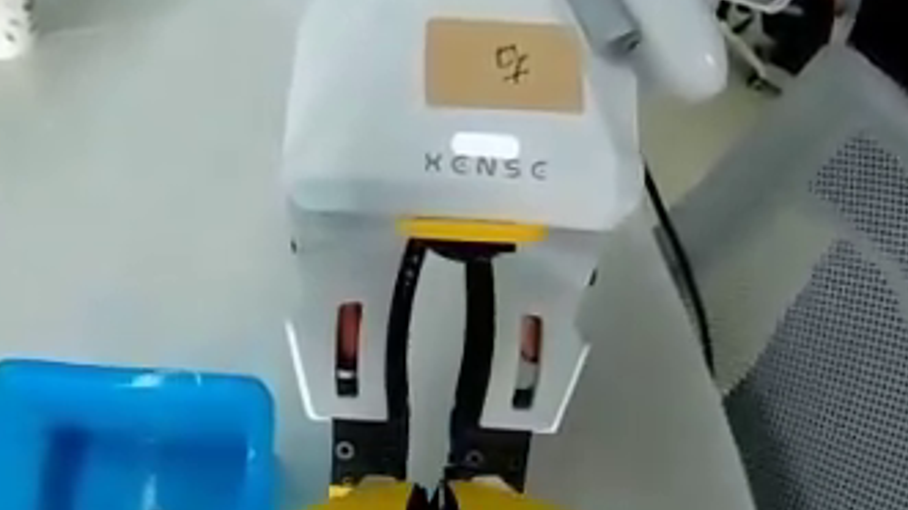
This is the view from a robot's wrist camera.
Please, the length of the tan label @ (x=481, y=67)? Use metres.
0.025 m.
